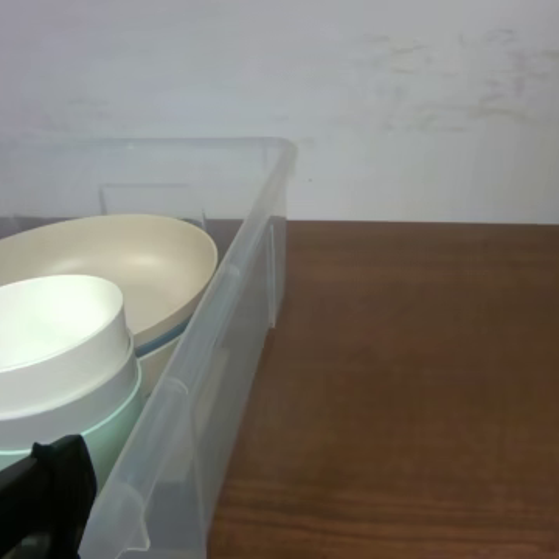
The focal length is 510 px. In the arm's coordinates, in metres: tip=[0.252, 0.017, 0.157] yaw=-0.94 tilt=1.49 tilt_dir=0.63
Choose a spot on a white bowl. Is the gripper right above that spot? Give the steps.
White bowl: pixel (25, 343)
Where the gripper would land: below the image
Error right in the image ≈ -0.164 m
Error up in the image ≈ 0.146 m
Image right, in the arm's axes = (cos(yaw), sin(yaw)) = (cos(-0.94), sin(-0.94)) = (0.590, -0.808)
Image up, in the arm's axes = (-sin(yaw), cos(yaw)) = (0.808, 0.590)
Move = error right * image right + error up * image up = -0.164 * (0.590, -0.808) + 0.146 * (0.808, 0.590) = (0.021, 0.219) m
Target = tip + move = (0.252, 0.017) + (0.021, 0.219) = (0.273, 0.236) m
Distance to move = sqrt(0.021^2 + 0.219^2) = 0.220 m
Lined up (within 0.02 m)? 0.220 >= 0.02, so no
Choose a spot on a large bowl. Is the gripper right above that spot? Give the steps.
Large bowl: pixel (149, 253)
Where the gripper would land: below the image
Error right in the image ≈ -0.159 m
Error up in the image ≈ 0.317 m
Image right, in the arm's axes = (cos(yaw), sin(yaw)) = (cos(-0.94), sin(-0.94)) = (0.590, -0.808)
Image up, in the arm's axes = (-sin(yaw), cos(yaw)) = (0.808, 0.590)
Move = error right * image right + error up * image up = -0.159 * (0.590, -0.808) + 0.317 * (0.808, 0.590) = (0.162, 0.316) m
Target = tip + move = (0.252, 0.017) + (0.162, 0.316) = (0.414, 0.333) m
Distance to move = sqrt(0.162^2 + 0.316^2) = 0.355 m
Lined up (within 0.02 m)? 0.355 >= 0.02, so no
